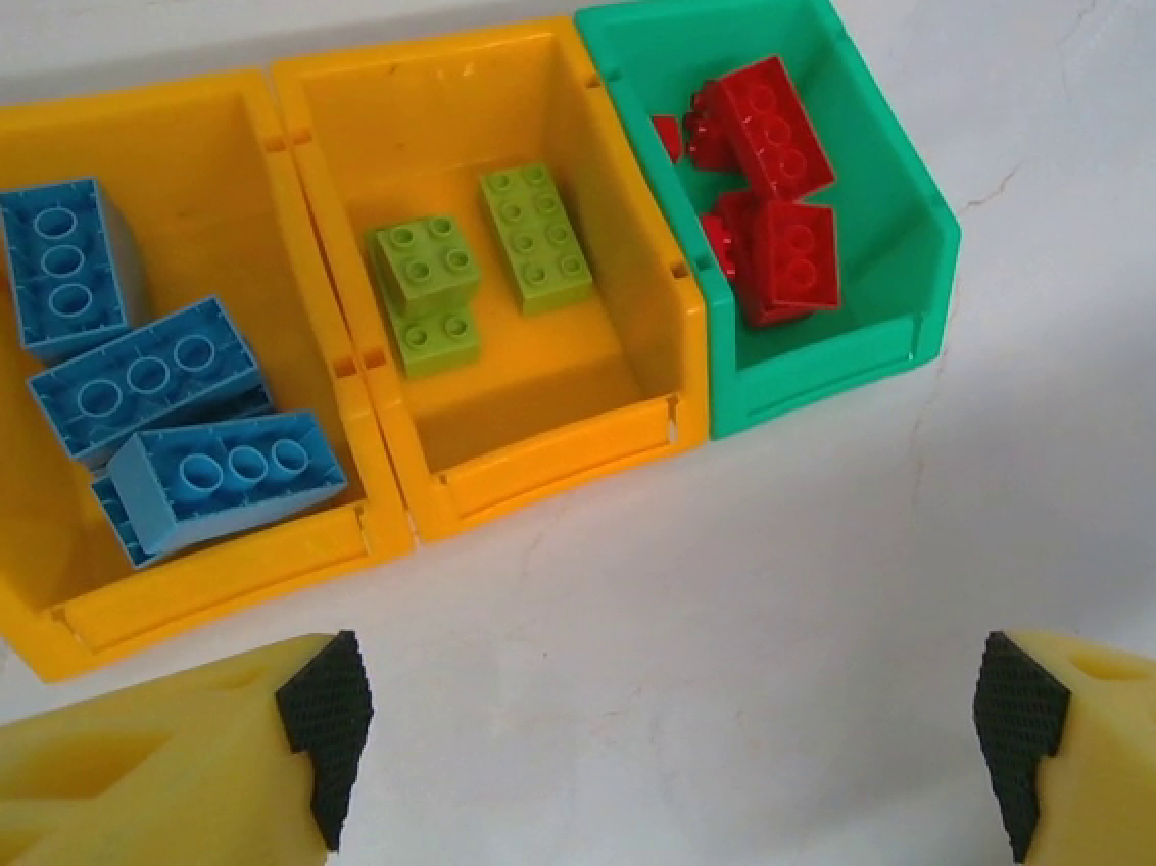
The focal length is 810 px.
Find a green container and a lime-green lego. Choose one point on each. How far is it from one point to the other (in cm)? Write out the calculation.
Green container: pixel (656, 47), depth: about 35.4 cm
Lime-green lego: pixel (534, 227), depth: about 35.3 cm
Offset across the image: about 9.6 cm
Depth offset = 35.4 - 35.3 = 0.1 cm
Straight-line distance = sqrt(offset across the image^2 + depth offset^2) = sqrt(9.6^2 + 0.1^2) = 9.6 cm
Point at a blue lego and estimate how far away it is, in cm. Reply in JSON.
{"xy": [70, 248], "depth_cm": 28.0}
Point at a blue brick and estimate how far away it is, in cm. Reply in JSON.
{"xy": [188, 364], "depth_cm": 28.0}
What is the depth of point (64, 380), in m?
0.27
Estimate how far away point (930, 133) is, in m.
0.46
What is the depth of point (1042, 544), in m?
0.38
